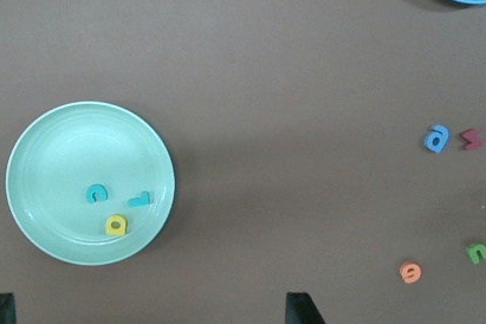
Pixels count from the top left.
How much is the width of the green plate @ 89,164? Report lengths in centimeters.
19.7 centimeters

